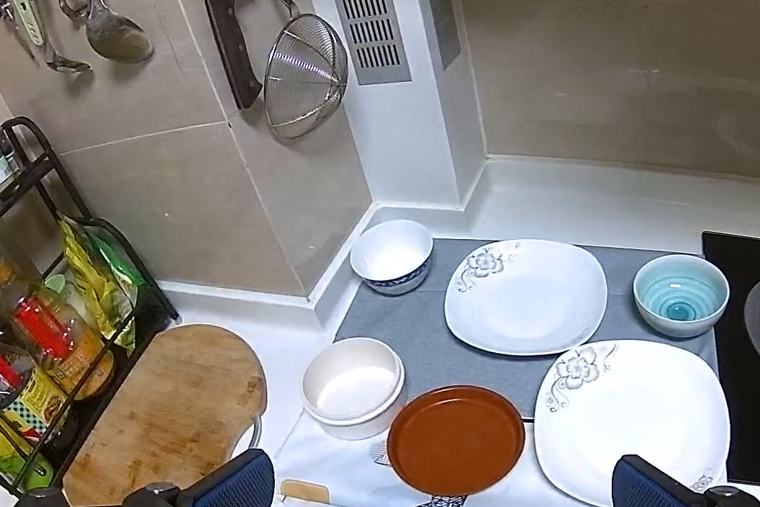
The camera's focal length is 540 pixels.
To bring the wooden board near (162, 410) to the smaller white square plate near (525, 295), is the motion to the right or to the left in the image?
right
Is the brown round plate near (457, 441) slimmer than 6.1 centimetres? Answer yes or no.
No
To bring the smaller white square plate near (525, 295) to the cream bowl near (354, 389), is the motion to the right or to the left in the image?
left
